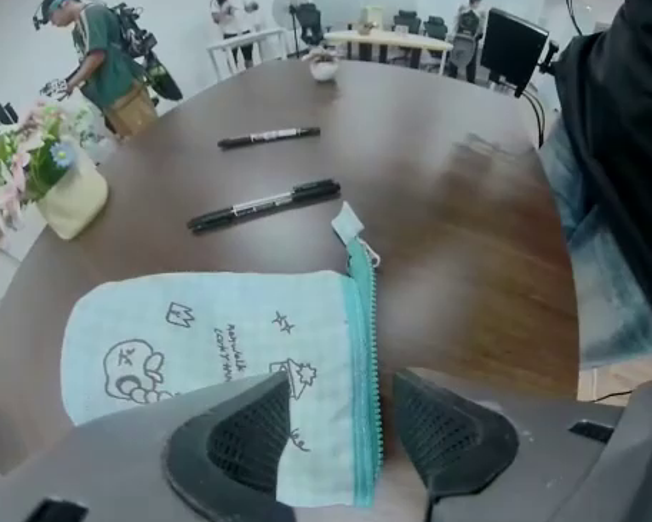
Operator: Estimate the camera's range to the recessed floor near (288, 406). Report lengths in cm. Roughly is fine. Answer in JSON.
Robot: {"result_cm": null}
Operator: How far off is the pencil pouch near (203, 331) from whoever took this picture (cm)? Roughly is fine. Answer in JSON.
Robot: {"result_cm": 14}
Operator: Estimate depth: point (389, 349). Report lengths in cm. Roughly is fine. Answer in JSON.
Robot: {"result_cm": 13}
